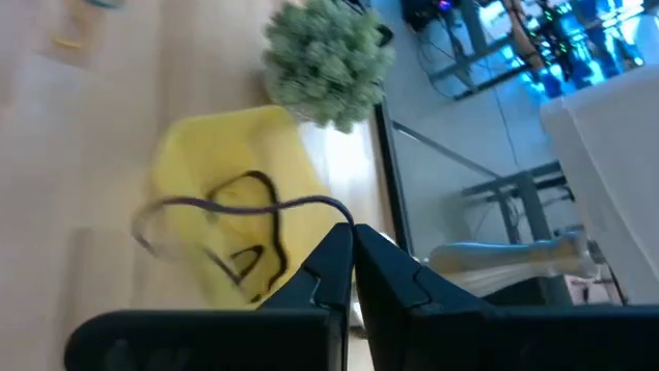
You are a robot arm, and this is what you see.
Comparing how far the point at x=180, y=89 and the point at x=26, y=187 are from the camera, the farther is the point at x=180, y=89.
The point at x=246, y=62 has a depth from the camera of 40.2 cm.
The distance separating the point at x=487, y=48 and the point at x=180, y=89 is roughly 339.2 cm.
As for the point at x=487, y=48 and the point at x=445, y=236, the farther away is the point at x=487, y=48.
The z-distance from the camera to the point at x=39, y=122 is 23.7 cm.
